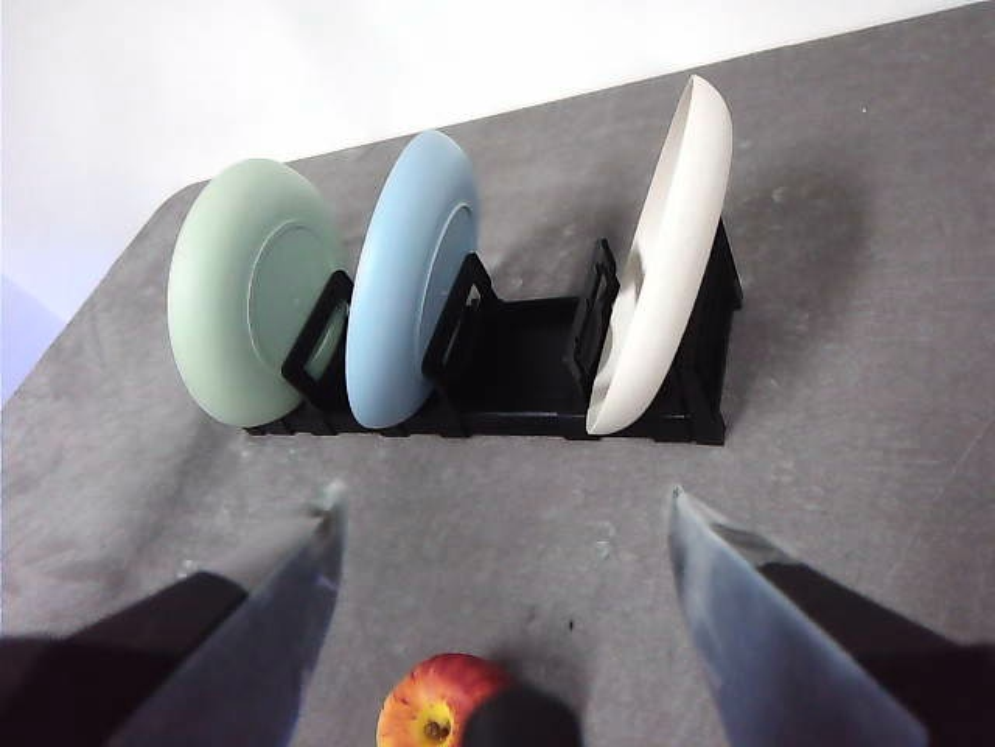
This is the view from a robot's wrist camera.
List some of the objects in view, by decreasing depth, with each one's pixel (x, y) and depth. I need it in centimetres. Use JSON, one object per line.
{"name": "green plate", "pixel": [257, 248], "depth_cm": 49.2}
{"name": "blue plate", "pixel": [423, 221], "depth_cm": 38.9}
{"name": "red apple", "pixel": [432, 705], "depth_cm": 32.7}
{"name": "white plate", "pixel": [661, 279], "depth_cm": 30.3}

